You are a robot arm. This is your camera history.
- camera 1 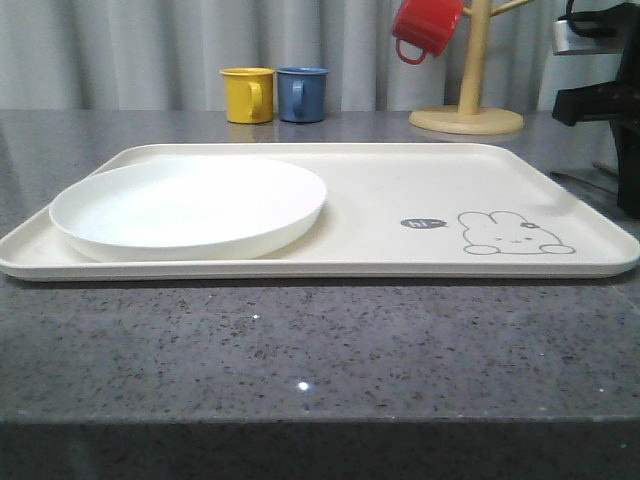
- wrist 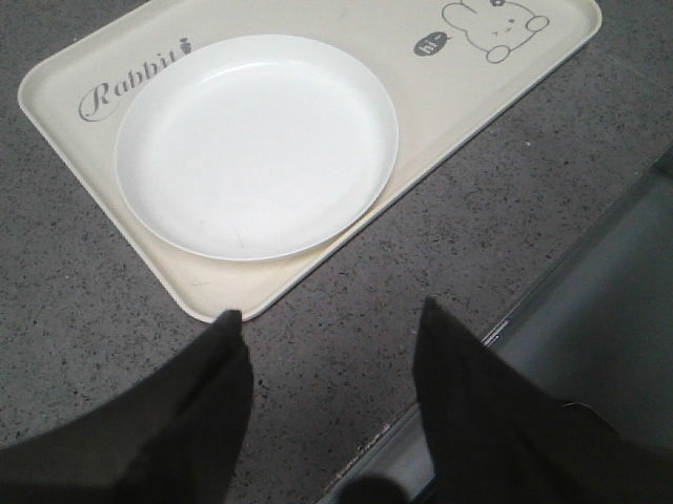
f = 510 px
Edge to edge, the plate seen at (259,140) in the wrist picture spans 0.183m.
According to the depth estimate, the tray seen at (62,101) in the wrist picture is 0.382m from the camera.
